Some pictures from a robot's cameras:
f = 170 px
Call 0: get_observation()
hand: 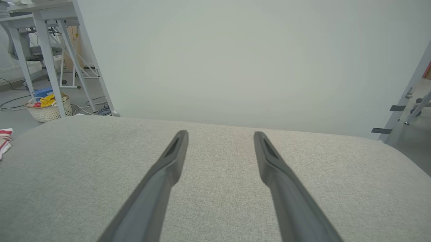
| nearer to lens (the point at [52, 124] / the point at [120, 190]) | the point at [120, 190] |
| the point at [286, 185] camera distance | 2.7 in |
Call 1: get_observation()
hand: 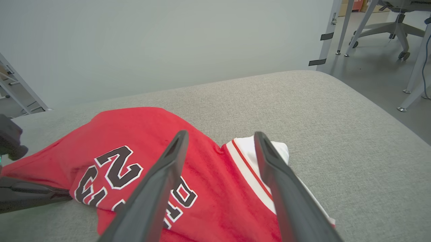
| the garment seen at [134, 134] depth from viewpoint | 10.5 in |
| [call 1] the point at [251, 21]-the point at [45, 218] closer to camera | the point at [45, 218] |
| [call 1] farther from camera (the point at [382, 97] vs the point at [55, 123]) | the point at [382, 97] |
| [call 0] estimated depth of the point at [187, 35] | 22.8 in |
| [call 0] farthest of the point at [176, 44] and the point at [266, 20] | the point at [176, 44] |
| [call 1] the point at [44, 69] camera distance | 23.8 in |
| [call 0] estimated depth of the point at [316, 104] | 23.5 in |
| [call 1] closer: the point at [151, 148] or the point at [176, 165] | the point at [176, 165] |
